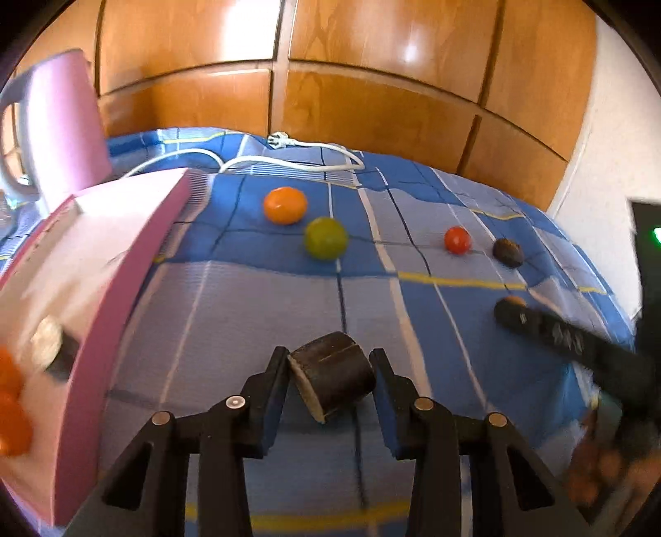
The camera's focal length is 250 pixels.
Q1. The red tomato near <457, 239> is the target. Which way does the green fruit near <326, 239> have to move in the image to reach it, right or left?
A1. right

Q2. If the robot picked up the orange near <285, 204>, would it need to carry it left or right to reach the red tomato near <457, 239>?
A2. right

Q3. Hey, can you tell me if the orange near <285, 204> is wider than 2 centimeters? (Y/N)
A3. Y

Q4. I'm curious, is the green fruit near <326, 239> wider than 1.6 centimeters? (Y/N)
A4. Y

